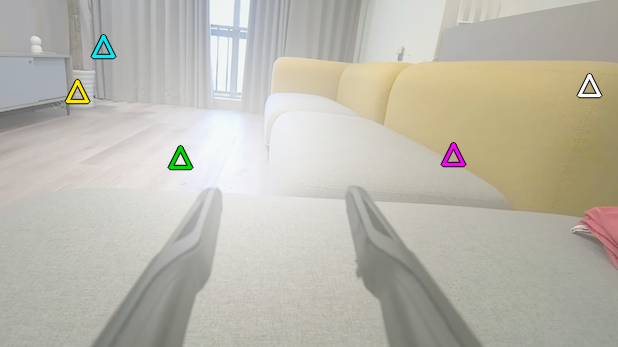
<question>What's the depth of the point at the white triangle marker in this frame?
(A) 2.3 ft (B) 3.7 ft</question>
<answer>A</answer>
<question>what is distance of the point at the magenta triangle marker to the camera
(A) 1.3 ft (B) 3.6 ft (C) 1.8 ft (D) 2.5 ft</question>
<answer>B</answer>
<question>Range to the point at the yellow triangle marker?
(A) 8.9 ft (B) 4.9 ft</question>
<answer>A</answer>
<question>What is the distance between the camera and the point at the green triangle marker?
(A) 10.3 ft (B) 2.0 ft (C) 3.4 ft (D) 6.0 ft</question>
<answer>D</answer>
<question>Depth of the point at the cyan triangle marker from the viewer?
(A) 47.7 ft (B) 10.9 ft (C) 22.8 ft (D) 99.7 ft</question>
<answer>B</answer>
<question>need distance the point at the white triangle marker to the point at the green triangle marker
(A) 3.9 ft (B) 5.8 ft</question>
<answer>B</answer>
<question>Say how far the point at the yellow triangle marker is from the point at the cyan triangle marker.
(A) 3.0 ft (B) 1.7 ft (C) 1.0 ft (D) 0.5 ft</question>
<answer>A</answer>
